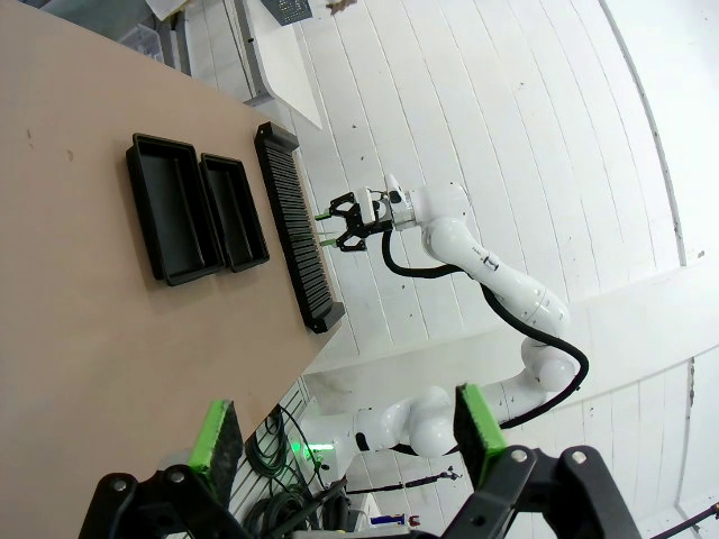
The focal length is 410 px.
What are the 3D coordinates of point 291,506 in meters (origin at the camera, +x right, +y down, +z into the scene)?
(-0.151, 0.530, 0.813)

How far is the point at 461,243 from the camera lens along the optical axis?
83.2 cm

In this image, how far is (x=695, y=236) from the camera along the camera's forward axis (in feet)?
5.366

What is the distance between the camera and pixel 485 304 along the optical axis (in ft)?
6.483

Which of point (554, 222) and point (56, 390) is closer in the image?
point (56, 390)

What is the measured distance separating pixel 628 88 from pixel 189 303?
2268 mm

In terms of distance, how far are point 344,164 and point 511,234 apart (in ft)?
3.034

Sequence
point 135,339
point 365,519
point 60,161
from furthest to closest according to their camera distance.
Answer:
1. point 365,519
2. point 135,339
3. point 60,161

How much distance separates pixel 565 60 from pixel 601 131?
42.4 centimetres

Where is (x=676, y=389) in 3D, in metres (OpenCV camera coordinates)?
(1.827, 0.657, 1.742)

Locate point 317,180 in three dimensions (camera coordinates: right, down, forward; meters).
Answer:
(-0.213, -0.497, 2.097)

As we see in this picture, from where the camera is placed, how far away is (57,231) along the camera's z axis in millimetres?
309

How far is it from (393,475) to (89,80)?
2390mm

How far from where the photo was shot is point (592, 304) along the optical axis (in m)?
1.775

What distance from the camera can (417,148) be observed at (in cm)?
197.2

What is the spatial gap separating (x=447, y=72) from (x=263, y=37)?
1122 mm

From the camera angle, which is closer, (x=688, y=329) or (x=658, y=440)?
(x=688, y=329)

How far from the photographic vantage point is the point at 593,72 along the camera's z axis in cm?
169.2

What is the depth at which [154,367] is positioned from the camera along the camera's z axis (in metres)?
0.402

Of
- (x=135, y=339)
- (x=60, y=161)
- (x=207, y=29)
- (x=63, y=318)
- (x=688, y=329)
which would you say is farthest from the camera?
(x=207, y=29)

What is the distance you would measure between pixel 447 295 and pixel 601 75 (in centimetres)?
146.0

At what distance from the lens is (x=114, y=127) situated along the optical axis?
40.8cm

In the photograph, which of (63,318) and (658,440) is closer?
(63,318)
